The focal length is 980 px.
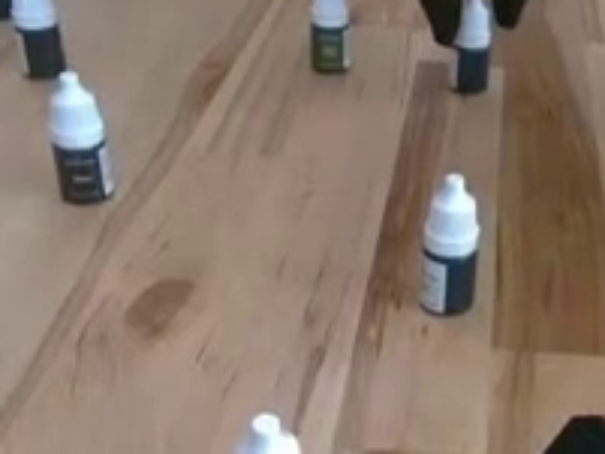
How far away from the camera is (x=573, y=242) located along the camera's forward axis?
0.370 metres

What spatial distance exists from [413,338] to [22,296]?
13.2 cm

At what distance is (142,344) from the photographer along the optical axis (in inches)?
12.82

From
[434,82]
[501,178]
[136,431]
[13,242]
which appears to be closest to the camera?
[136,431]

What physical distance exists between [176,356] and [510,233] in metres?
0.139

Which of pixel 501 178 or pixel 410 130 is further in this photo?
pixel 410 130

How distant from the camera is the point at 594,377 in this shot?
0.302 m

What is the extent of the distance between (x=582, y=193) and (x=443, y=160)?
6.3 centimetres

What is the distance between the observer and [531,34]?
55.4 cm

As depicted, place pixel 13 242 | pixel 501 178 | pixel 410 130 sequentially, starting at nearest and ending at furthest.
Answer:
pixel 13 242
pixel 501 178
pixel 410 130

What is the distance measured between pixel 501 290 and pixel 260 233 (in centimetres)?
9.6

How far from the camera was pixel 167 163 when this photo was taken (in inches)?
16.88

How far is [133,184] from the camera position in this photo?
1.359 ft

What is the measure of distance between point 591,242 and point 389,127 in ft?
0.402

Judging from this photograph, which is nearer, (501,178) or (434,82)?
(501,178)

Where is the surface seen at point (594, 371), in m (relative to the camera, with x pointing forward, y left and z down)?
(0.304, -0.095, 0.047)

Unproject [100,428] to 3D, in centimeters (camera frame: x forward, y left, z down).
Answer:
(29.4, 5.6, 5.8)

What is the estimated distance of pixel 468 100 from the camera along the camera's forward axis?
0.480 metres

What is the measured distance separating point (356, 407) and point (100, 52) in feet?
0.967

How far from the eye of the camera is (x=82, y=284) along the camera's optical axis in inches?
14.01

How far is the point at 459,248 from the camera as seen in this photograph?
1.051ft

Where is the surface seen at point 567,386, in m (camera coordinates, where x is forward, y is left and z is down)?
(0.298, -0.084, 0.051)

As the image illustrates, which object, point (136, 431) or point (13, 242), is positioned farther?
point (13, 242)
